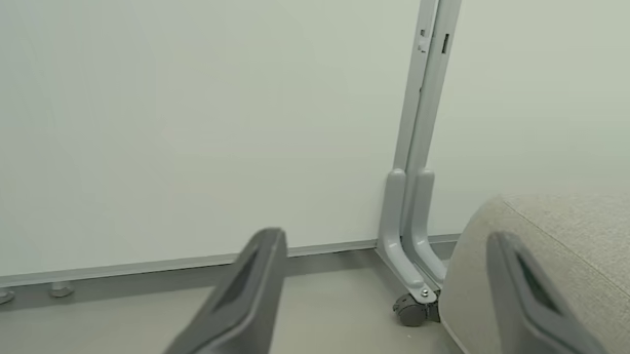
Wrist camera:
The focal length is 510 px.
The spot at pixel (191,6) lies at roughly 0.755 m from the camera.
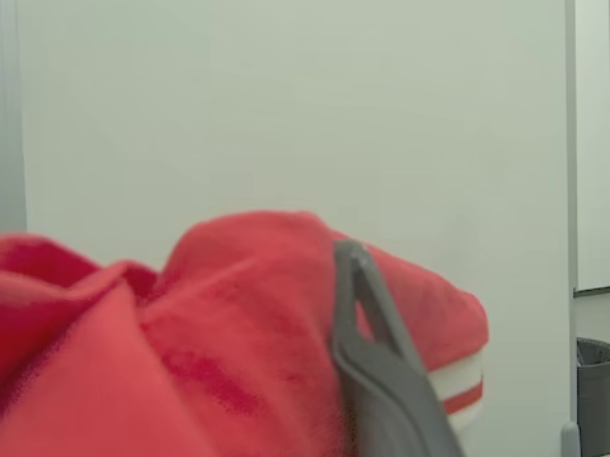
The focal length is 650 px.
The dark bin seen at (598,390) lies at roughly 1.343 m from the camera.
